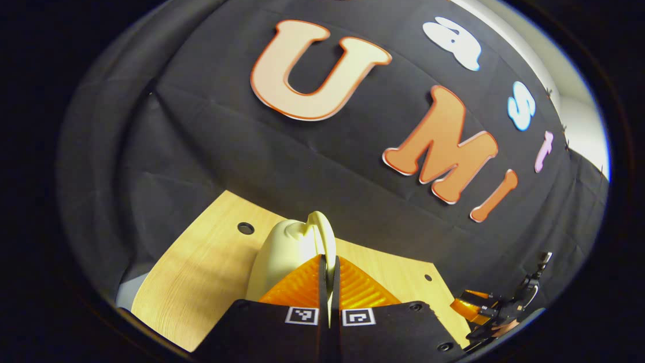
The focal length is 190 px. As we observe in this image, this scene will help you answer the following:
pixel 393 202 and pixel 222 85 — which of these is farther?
pixel 393 202

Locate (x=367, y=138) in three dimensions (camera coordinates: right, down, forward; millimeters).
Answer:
(130, -142, 517)

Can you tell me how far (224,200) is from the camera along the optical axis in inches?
25.14

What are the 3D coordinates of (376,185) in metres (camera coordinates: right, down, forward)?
(0.183, 0.016, 0.604)

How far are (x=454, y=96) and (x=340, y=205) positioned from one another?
0.577 m

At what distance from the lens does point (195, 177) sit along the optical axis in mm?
601

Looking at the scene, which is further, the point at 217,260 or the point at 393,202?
the point at 393,202

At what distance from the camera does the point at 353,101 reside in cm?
45.7

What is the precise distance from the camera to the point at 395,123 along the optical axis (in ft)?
1.585

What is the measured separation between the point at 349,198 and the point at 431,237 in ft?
1.646

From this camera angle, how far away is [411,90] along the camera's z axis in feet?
1.389

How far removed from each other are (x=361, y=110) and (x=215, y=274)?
654 mm

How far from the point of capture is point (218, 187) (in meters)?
0.628

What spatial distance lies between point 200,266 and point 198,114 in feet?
1.714

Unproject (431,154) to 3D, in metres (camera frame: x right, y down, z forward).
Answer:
(0.350, -0.098, 0.514)

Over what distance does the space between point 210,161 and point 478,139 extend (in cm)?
95.7

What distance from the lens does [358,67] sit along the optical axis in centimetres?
40.0

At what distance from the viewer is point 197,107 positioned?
0.458m

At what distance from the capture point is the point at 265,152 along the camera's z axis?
0.552m

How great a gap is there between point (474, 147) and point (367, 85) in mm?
450
